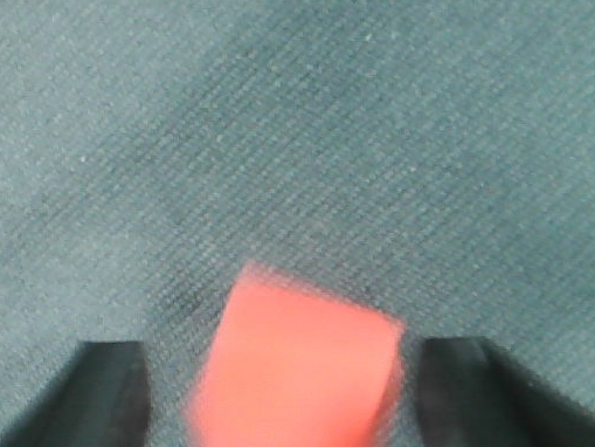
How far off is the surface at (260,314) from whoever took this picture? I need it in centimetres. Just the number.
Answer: 11.6
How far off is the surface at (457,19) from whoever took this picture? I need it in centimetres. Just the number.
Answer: 13.7
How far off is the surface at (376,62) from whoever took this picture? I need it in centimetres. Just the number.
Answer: 13.8
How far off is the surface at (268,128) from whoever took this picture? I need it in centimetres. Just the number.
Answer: 13.8
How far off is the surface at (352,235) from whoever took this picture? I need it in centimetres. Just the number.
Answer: 13.9
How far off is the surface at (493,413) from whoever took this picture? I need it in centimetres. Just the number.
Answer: 8.7
